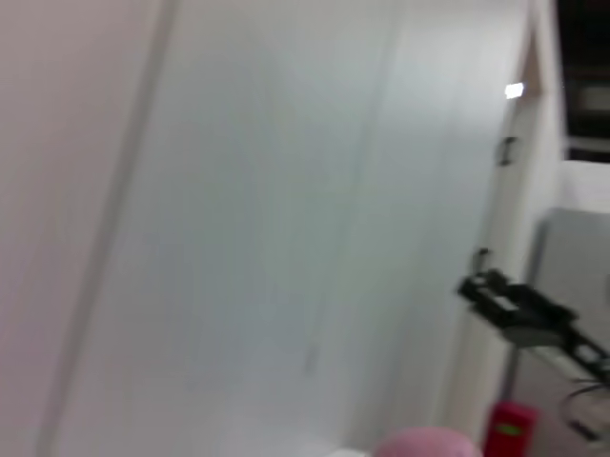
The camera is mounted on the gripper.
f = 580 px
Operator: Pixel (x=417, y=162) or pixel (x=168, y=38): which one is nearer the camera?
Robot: pixel (x=168, y=38)
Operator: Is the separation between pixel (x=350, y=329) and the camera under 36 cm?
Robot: no
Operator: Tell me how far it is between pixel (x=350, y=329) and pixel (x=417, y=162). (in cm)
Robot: about 24.8 cm
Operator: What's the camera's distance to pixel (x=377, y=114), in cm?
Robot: about 64.6 cm
